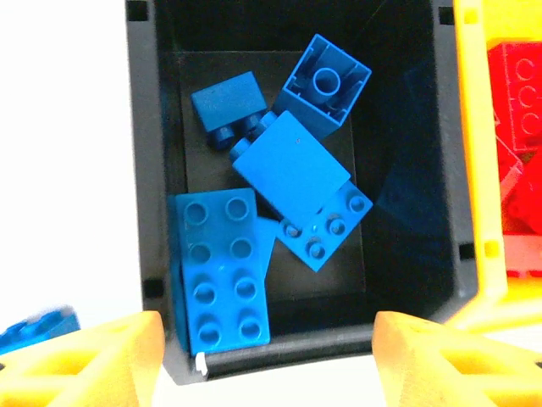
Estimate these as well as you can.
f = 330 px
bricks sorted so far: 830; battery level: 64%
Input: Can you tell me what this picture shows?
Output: It shows a black bin holding several blue toy building bricks, with a yellow bin of red bricks beside it and gripper fingers at the bottom edge.
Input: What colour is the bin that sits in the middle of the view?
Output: The bin in the middle is black.
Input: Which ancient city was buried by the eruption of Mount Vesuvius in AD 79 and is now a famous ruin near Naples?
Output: Pompeii was buried by that eruption.
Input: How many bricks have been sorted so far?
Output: 830 bricks
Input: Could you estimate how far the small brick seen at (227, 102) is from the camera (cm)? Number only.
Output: 15.6
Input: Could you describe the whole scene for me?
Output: A black bin with blue toy bricks lying at different angles sits on a bright white surface. To its right is part of a yellow bin with red bricks in it, and another blue brick lies outside the bins at the lower left. Two yellowish gripper fingers reach in from the bottom of the view.
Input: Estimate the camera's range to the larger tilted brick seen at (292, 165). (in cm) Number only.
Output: 13.8
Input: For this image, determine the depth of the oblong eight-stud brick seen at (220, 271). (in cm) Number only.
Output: 13.3
